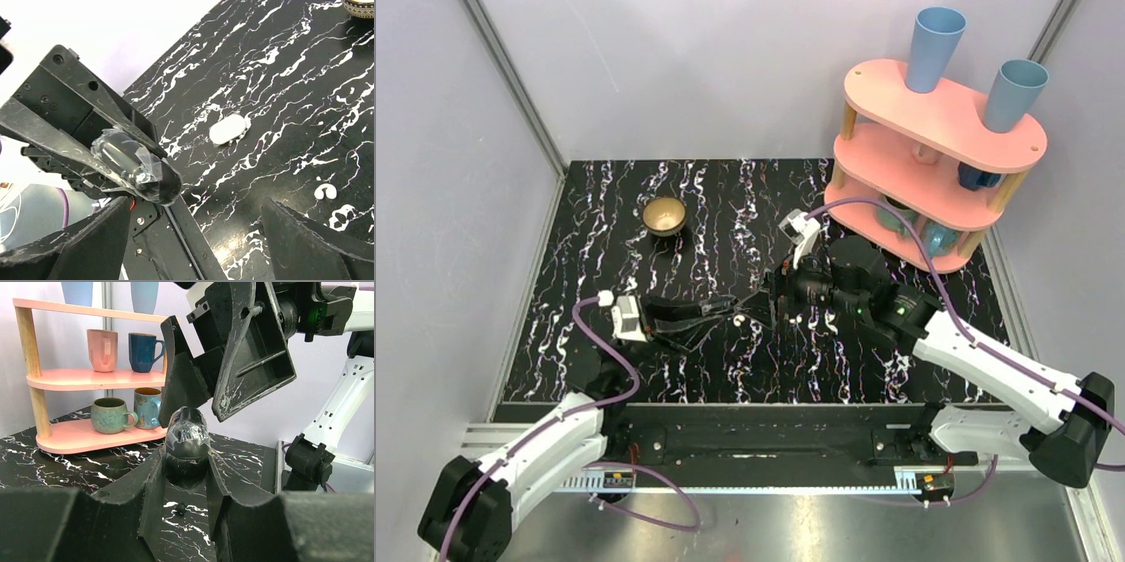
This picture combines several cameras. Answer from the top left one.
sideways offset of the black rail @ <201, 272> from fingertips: Right: 1 centimeter
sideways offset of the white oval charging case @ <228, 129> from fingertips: Right: 6 centimeters
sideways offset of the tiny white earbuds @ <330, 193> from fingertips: Right: 19 centimeters
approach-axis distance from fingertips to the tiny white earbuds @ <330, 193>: 13 centimeters
